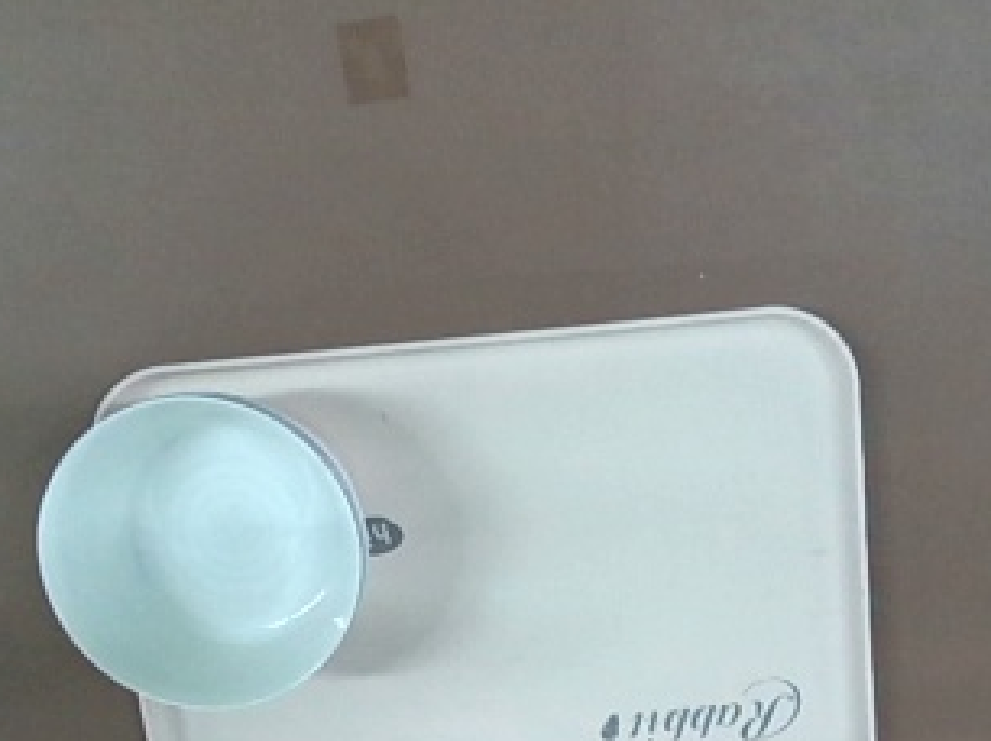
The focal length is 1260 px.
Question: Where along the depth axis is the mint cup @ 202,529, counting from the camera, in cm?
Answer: The camera is separated from the mint cup @ 202,529 by 49.5cm.

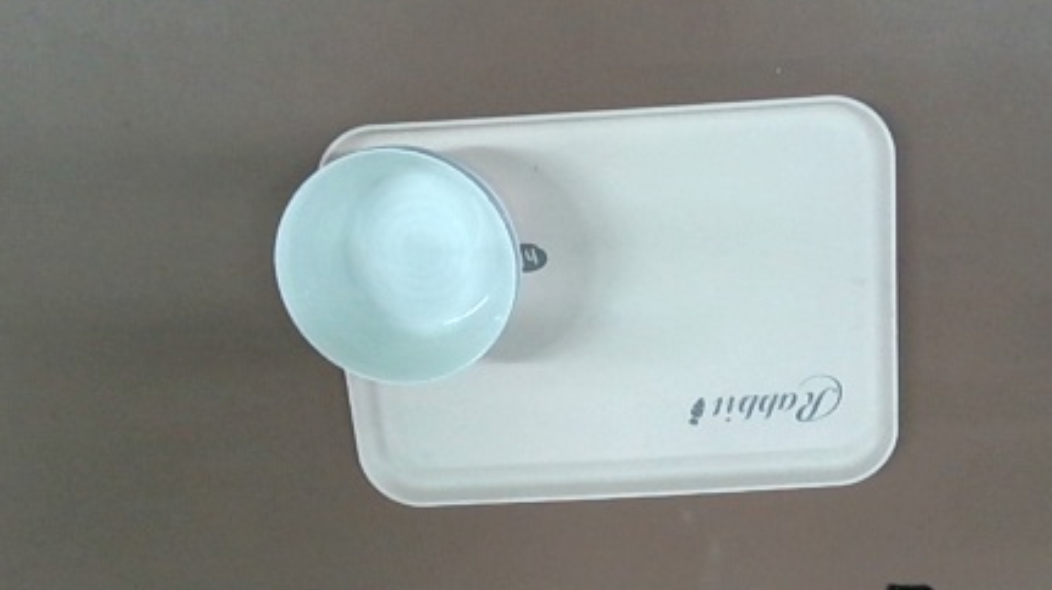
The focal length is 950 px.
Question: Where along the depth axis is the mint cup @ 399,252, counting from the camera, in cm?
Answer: The camera is separated from the mint cup @ 399,252 by 49.8cm.

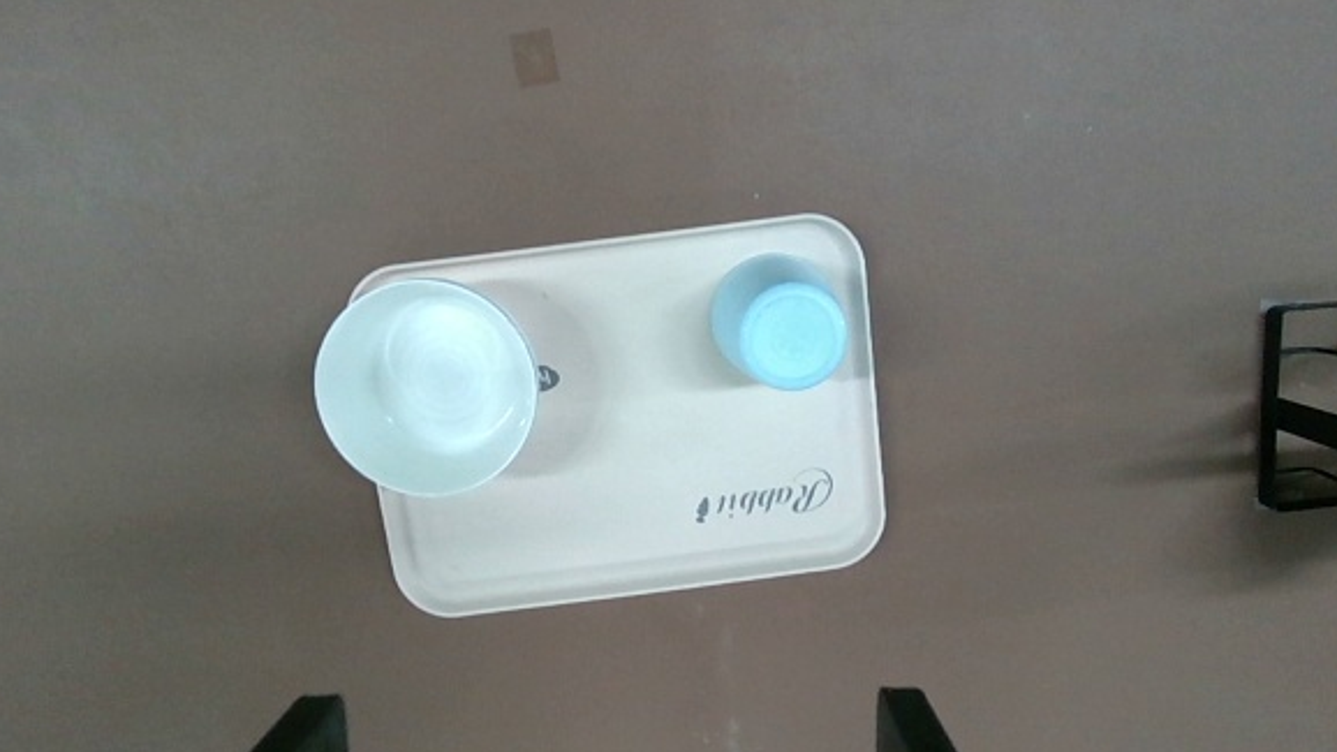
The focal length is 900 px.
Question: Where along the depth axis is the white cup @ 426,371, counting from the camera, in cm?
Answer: The camera is separated from the white cup @ 426,371 by 51.8cm.

